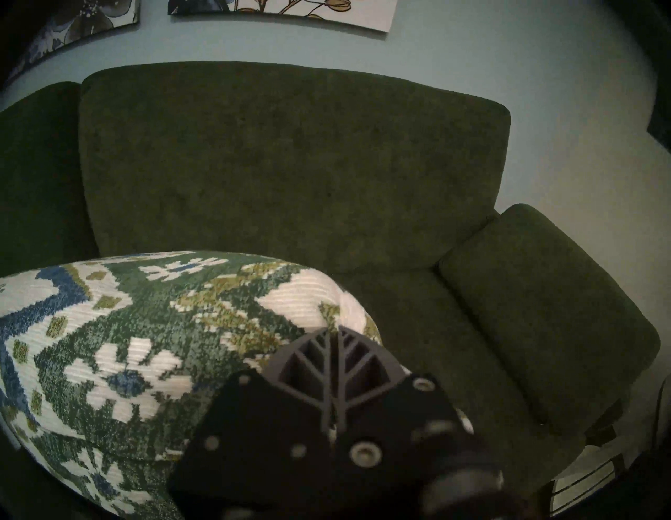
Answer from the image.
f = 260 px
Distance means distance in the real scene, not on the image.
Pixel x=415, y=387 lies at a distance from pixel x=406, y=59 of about 954 millimetres.
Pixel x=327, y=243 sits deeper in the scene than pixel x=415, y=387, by 487 millimetres.
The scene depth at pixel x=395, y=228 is 587 millimetres.
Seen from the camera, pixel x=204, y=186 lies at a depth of 449 millimetres.
